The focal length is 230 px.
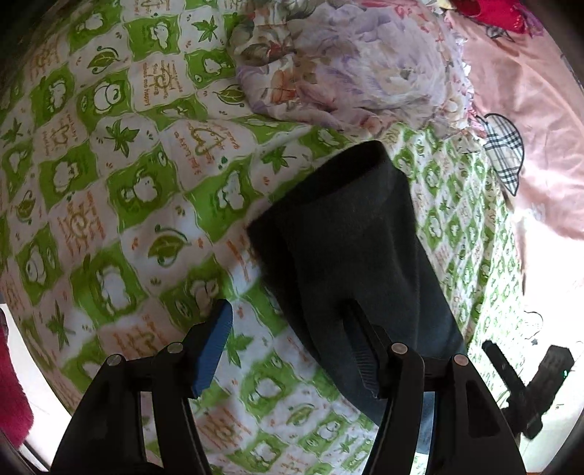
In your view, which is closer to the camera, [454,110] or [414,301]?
[414,301]

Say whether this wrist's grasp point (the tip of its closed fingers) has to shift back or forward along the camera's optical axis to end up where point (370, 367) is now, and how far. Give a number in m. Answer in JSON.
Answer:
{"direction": "back", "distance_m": 0.057}

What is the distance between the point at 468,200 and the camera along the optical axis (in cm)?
26.3

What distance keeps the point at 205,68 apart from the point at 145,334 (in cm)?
19.4

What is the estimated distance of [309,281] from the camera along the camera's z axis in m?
0.124

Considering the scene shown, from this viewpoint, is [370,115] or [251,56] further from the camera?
[370,115]

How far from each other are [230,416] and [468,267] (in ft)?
1.163

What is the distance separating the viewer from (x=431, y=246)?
223mm

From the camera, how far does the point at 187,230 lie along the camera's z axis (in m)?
0.116

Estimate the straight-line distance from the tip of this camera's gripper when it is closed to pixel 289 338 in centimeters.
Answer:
3.0

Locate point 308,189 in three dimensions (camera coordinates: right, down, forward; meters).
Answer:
(0.013, -0.035, 0.139)

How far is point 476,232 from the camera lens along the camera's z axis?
268 mm

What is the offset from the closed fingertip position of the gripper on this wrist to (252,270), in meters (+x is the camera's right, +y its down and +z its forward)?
(-0.021, -0.020, 0.007)

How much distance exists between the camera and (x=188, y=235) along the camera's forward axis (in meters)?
0.117

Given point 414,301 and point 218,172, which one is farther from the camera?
point 414,301

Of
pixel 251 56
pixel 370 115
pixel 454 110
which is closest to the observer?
pixel 251 56

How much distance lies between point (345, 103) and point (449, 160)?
0.681 ft

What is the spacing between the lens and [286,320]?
0.472 ft

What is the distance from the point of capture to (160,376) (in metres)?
0.057

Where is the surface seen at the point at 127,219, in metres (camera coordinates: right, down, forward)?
(-0.091, -0.015, 0.104)

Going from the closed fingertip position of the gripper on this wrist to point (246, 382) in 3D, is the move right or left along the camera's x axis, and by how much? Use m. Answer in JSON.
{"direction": "left", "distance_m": 0.026}

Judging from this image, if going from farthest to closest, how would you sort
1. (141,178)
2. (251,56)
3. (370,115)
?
(370,115)
(251,56)
(141,178)

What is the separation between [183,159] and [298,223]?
74 mm

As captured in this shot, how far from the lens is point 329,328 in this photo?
126 mm

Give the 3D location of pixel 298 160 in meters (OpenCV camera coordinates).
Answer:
(0.008, -0.060, 0.151)

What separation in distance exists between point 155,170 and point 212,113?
5.8 centimetres

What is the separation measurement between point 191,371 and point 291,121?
0.159m
